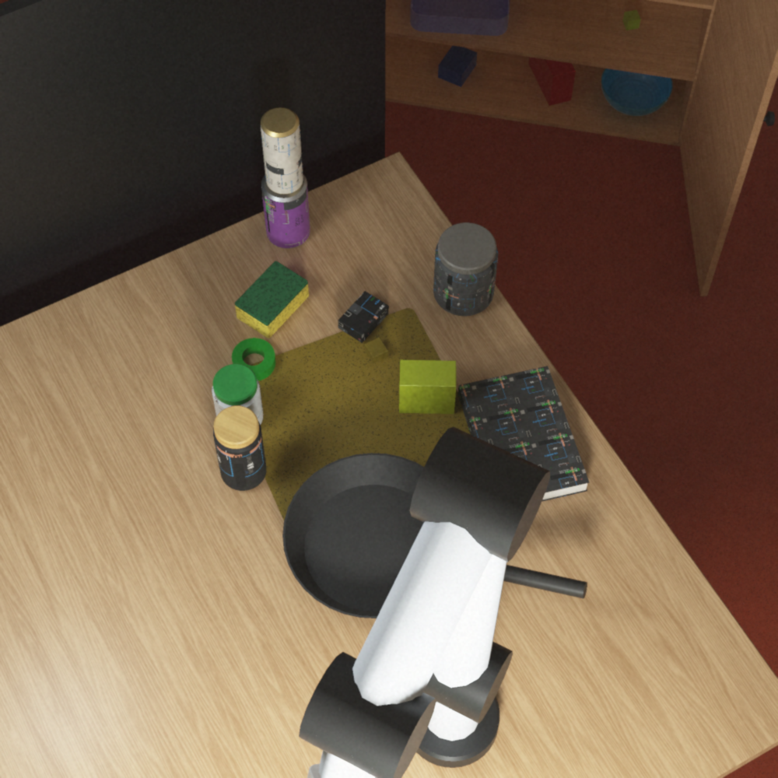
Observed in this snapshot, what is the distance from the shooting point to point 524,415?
2.179 metres

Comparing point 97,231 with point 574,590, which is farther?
point 97,231

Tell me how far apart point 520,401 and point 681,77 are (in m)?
1.344

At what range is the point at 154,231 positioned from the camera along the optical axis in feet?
7.876

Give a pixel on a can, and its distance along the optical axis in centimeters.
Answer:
[286, 215], 227.9 centimeters

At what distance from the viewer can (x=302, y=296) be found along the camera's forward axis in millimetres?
2288

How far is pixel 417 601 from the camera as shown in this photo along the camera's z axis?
4.691ft

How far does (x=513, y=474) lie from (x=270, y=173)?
94.2 centimetres

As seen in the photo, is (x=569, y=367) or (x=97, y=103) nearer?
(x=97, y=103)

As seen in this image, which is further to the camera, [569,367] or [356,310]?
[569,367]

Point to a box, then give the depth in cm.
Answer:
(427,387), 214.5 cm

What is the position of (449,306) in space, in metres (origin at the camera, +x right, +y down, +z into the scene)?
(0.087, -0.120, 2.274)

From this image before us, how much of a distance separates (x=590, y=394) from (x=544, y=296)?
24.8 cm

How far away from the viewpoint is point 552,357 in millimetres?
3179

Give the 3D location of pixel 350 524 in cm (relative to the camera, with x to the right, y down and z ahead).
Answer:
(-5.2, 18.3, 211.6)

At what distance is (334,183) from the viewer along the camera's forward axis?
7.929 ft

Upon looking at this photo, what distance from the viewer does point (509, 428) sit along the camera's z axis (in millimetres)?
2168

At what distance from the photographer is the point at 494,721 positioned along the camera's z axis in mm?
1947

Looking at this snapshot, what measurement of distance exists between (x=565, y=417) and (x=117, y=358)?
0.644 meters
